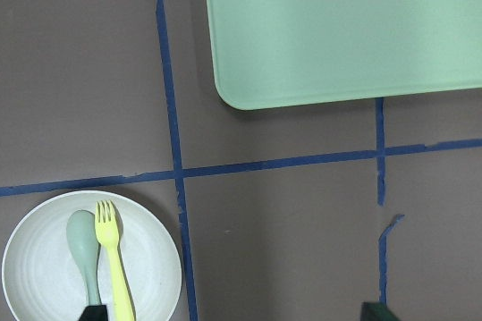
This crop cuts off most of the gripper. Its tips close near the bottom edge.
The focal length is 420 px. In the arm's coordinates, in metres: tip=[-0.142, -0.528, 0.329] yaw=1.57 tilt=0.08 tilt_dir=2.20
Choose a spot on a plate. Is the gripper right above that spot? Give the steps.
Plate: at (44, 285)
Where the gripper would land: (200, 202)
Offset right in the image: about -0.184 m
Offset up in the image: about -0.094 m
Image right, in the arm's axes = (cos(yaw), sin(yaw)) = (cos(1.57), sin(1.57)) = (0.001, 1.000)
Image up, in the arm's axes = (-sin(yaw), cos(yaw)) = (-1.000, 0.001)
Move = offset right * image right + offset up * image up = -0.184 * (0.001, 1.000) + (-0.094) * (-1.000, 0.001) = (0.094, -0.184) m
Goal = tip + move = (-0.142, -0.528) + (0.094, -0.184) = (-0.048, -0.712) m
Distance to move = sqrt(0.094^2 + (-0.184)^2) = 0.207 m
Lined up (within 0.02 m)? 0.207 >= 0.02, so no
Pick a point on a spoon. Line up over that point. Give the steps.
Spoon: at (83, 245)
Where the gripper would land: (200, 202)
Offset right in the image: about -0.133 m
Offset up in the image: about -0.044 m
Image right, in the arm's axes = (cos(yaw), sin(yaw)) = (cos(1.57), sin(1.57)) = (0.001, 1.000)
Image up, in the arm's axes = (-sin(yaw), cos(yaw)) = (-1.000, 0.001)
Move = offset right * image right + offset up * image up = -0.133 * (0.001, 1.000) + (-0.044) * (-1.000, 0.001) = (0.044, -0.133) m
Goal = tip + move = (-0.142, -0.528) + (0.044, -0.133) = (-0.098, -0.661) m
Distance to move = sqrt(0.044^2 + (-0.133)^2) = 0.140 m
Lined up before the move (within 0.02 m)? 0.140 >= 0.02, so no
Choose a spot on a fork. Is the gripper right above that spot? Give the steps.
Fork: at (105, 216)
Where the gripper would land: (200, 202)
Offset right in the image: about -0.108 m
Offset up in the image: about -0.013 m
Image right, in the arm's axes = (cos(yaw), sin(yaw)) = (cos(1.57), sin(1.57)) = (0.001, 1.000)
Image up, in the arm's axes = (-sin(yaw), cos(yaw)) = (-1.000, 0.001)
Move = offset right * image right + offset up * image up = -0.108 * (0.001, 1.000) + (-0.013) * (-1.000, 0.001) = (0.013, -0.108) m
Goal = tip + move = (-0.142, -0.528) + (0.013, -0.108) = (-0.129, -0.636) m
Distance to move = sqrt(0.013^2 + (-0.108)^2) = 0.109 m
Lined up (within 0.02 m)? 0.109 >= 0.02, so no
